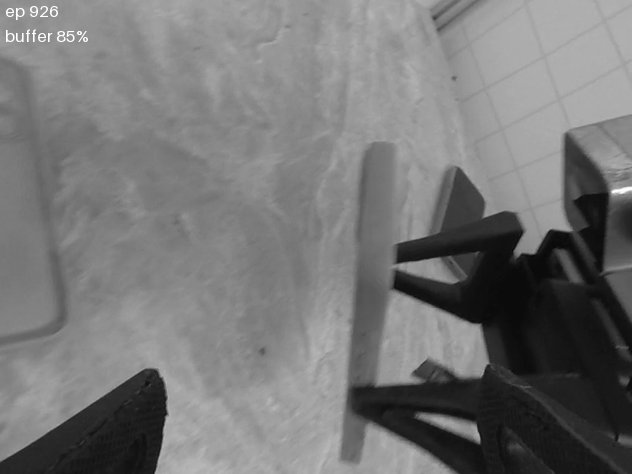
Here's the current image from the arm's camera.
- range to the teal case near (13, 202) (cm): 20.9
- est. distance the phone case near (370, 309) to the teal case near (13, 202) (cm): 19.2
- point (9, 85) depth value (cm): 22.5
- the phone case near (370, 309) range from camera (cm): 12.6
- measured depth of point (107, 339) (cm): 21.7
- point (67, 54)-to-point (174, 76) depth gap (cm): 4.9
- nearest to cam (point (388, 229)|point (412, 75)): point (388, 229)
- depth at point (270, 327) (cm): 28.6
